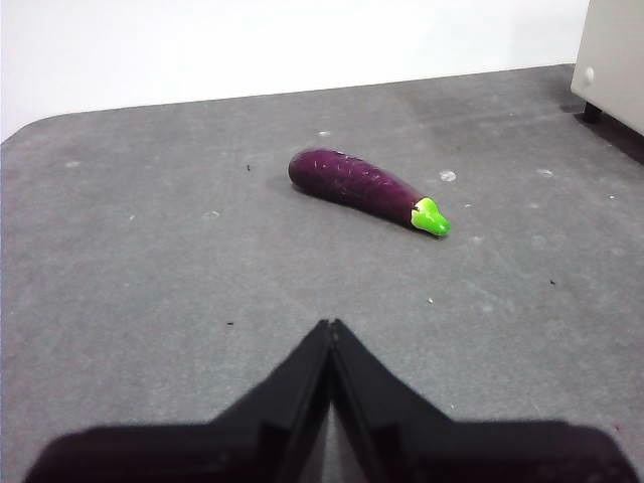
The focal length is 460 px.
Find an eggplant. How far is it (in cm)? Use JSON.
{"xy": [336, 176], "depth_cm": 40.1}
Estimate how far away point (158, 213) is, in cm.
42.7
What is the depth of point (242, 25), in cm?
65.5
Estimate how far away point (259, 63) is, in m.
0.688
